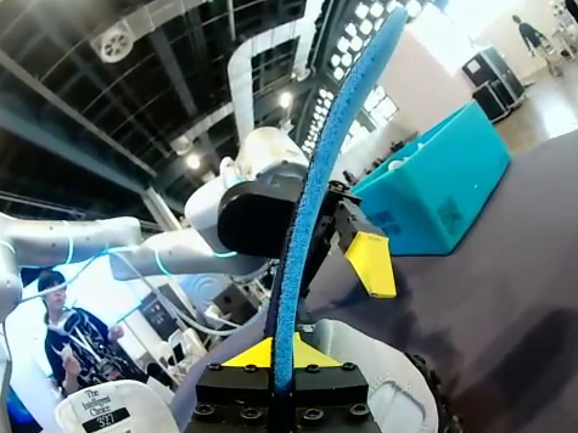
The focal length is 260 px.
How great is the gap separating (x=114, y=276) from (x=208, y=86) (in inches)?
218.03

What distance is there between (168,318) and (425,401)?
16.368 ft

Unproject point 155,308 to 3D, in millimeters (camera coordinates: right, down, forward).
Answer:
(-2533, 1675, 4129)

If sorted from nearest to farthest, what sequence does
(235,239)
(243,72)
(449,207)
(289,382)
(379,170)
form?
1. (289,382)
2. (235,239)
3. (449,207)
4. (379,170)
5. (243,72)

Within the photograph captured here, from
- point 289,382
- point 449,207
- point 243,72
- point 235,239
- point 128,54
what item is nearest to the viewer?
point 289,382

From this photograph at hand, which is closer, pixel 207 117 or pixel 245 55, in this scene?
pixel 245 55

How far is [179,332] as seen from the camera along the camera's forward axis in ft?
10.99

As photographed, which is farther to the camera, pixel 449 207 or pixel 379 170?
pixel 379 170

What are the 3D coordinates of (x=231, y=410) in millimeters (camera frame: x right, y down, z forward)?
(-18, 59, 61)

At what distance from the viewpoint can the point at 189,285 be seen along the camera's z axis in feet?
9.94

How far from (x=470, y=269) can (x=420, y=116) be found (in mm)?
6199

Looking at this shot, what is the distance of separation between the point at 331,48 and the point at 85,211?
24.469 ft

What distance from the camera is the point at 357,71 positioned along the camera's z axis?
0.204 ft

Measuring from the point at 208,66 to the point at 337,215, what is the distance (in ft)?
18.08

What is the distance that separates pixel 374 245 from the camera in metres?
0.15

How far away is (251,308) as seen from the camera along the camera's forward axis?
254.1 cm

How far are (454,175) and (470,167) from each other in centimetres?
5.0

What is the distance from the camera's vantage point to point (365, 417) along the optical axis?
0.180 feet

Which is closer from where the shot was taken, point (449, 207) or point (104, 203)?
point (449, 207)

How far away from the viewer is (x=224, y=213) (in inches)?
8.69

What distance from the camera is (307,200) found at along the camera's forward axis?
7.5 cm

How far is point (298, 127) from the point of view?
8142mm

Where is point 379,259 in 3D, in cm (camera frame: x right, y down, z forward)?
(5.5, 2.6, 14.9)
